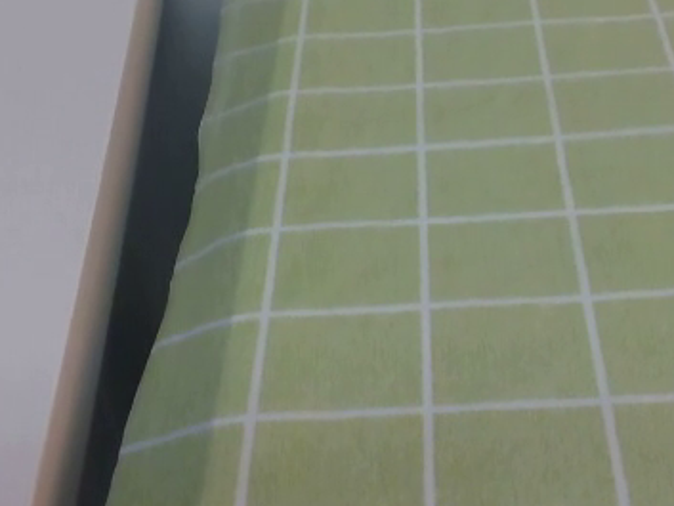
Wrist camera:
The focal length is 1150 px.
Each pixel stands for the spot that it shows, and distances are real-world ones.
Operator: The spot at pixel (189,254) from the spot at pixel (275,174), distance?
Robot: Around 4.5 cm.
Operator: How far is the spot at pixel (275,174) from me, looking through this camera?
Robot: Around 41.8 cm.
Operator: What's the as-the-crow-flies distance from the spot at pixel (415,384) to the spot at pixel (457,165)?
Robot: Around 10.4 cm.
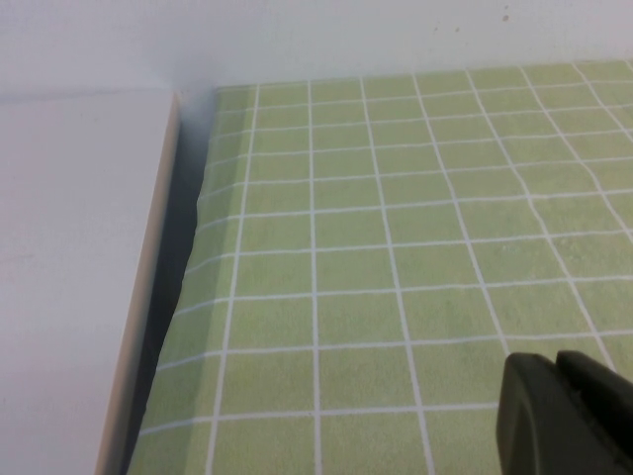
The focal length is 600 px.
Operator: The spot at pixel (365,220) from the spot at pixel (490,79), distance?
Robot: Around 24.4 cm.
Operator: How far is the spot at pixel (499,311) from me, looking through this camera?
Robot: Around 34.1 cm.
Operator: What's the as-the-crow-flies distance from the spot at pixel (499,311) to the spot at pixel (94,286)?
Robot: Around 24.7 cm.
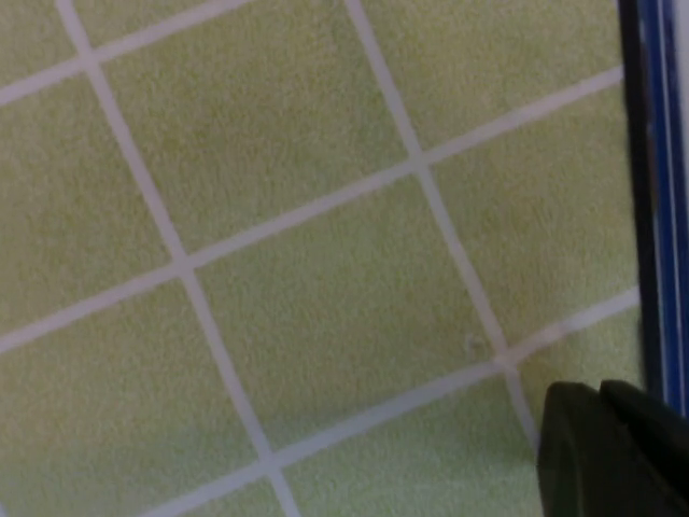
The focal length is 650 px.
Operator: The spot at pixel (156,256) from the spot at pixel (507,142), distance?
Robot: Around 8.4 cm.
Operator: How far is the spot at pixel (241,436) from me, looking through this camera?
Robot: Around 14.8 cm.
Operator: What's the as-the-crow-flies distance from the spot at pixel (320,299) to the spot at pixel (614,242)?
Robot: Around 7.0 cm.
